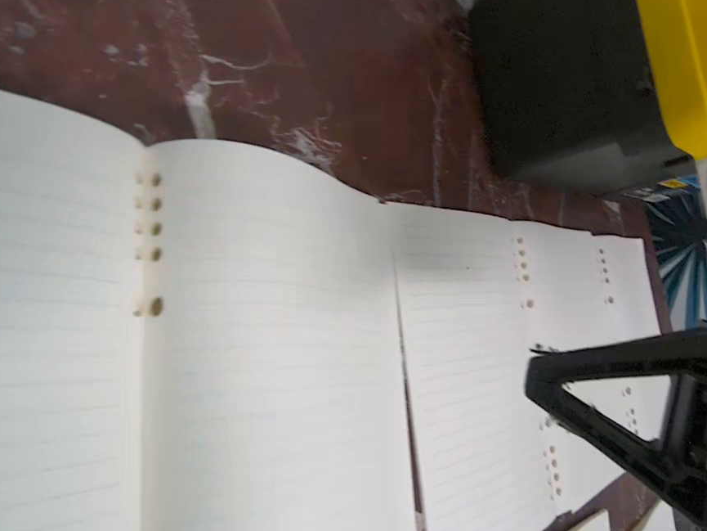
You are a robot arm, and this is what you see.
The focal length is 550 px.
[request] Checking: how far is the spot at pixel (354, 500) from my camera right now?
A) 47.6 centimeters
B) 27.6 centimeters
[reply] B) 27.6 centimeters
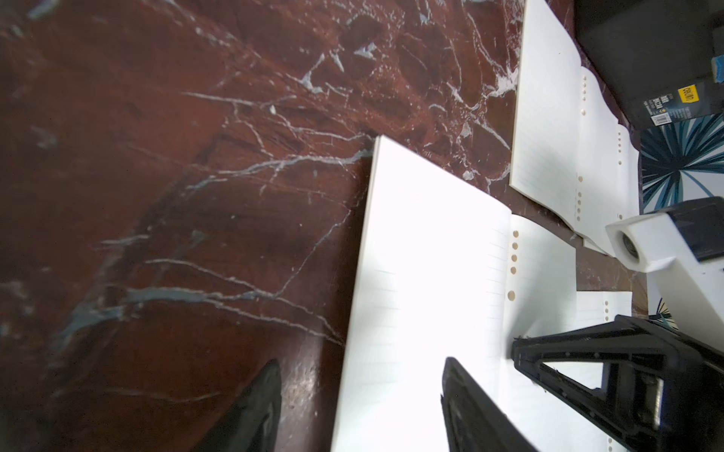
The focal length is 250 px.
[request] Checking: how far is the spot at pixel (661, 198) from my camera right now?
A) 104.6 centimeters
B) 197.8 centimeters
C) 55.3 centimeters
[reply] C) 55.3 centimeters
